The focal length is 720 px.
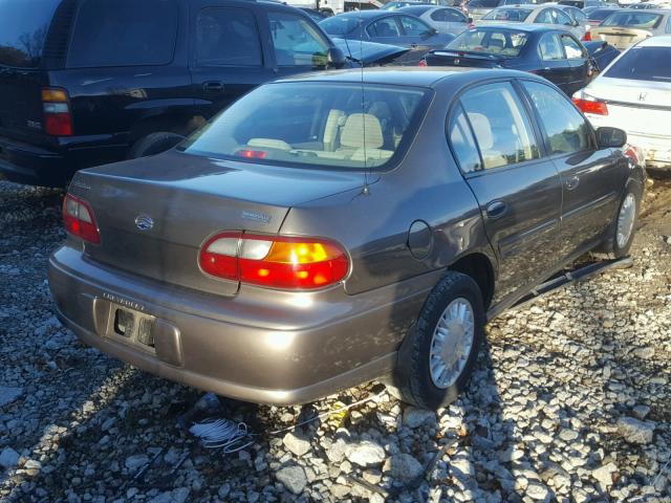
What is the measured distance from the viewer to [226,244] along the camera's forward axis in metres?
2.67

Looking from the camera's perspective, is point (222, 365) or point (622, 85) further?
point (622, 85)

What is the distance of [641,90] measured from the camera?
722 cm

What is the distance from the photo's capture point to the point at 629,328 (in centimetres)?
434

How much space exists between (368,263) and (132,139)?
361cm

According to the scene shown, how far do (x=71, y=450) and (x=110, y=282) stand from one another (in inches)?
29.1

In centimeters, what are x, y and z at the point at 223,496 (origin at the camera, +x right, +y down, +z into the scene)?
(-43, 94, 277)

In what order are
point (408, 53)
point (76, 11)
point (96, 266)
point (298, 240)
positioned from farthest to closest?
point (408, 53)
point (76, 11)
point (96, 266)
point (298, 240)

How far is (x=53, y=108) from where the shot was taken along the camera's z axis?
528 centimetres

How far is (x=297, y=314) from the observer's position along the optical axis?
260cm

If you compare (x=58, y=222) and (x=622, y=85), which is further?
(x=622, y=85)

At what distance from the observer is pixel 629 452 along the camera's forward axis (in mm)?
3123

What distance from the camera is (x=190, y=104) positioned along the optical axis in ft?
20.0

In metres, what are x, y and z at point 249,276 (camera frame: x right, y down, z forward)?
(-0.32, 0.09, 2.65)

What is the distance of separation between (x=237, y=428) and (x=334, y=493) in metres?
0.58

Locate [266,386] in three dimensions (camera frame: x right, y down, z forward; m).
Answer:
(-0.25, 0.50, 2.66)

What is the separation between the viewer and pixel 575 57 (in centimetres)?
1130

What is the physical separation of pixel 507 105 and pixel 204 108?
313 centimetres

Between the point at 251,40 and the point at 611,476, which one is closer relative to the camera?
the point at 611,476

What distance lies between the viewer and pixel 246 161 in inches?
130

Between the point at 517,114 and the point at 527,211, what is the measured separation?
0.60m

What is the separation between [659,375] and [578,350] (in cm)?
44

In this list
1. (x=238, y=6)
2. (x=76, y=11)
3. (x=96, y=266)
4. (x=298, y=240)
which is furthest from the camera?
(x=238, y=6)
